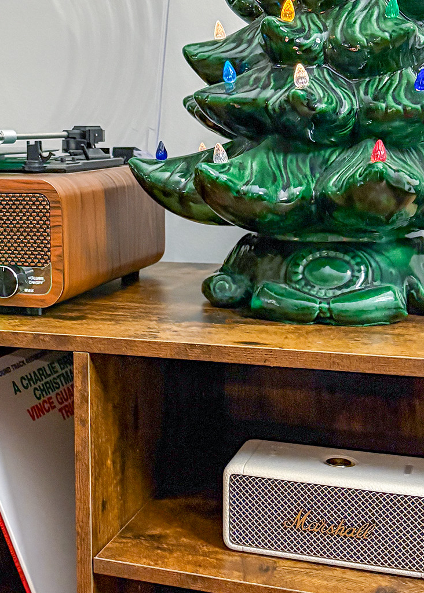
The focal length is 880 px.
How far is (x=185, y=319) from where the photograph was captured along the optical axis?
0.85 m

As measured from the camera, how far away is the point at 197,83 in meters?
1.23

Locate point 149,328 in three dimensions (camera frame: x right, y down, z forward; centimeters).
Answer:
(-6, 3, 81)

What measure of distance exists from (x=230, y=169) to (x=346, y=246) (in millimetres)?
137

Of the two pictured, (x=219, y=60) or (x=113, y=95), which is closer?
(x=219, y=60)

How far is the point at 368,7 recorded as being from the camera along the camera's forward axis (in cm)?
81

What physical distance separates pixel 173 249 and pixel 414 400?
0.40 metres

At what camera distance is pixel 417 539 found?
0.80m

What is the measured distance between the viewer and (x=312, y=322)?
839mm

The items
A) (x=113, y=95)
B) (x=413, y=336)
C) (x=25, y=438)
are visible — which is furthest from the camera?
(x=113, y=95)

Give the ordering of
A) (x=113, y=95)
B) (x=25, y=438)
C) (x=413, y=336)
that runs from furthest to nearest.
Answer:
(x=113, y=95) > (x=25, y=438) > (x=413, y=336)

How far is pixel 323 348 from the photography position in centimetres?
74

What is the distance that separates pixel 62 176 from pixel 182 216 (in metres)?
0.13

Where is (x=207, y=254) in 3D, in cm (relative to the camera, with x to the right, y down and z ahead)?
(-1, -6, 126)

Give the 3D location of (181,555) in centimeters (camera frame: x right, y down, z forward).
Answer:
(-3, 24, 84)

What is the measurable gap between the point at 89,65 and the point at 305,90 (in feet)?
1.87

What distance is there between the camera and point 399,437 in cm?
111

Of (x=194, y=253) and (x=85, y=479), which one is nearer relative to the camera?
(x=85, y=479)

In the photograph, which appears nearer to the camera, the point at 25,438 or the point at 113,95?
the point at 25,438

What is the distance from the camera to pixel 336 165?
2.65 feet

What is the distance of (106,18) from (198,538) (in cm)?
75

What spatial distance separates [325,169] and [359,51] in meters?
0.11

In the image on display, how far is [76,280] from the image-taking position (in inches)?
33.7
